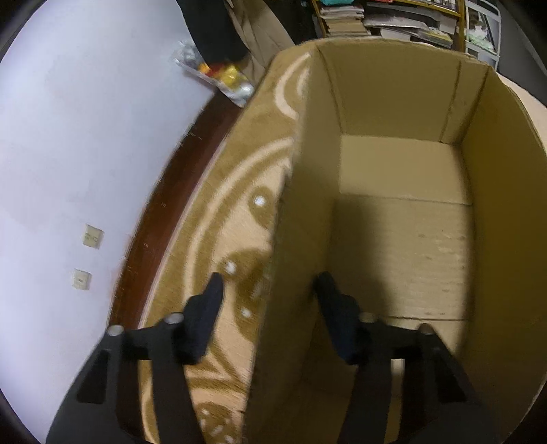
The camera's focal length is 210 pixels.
the depth at the surface at <262, 129>?
10.5 inches
Which would the camera see as farther away: the surface at <373, 277> or the surface at <117, 175>?
the surface at <117, 175>
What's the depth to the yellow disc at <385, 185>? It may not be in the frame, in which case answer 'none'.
none
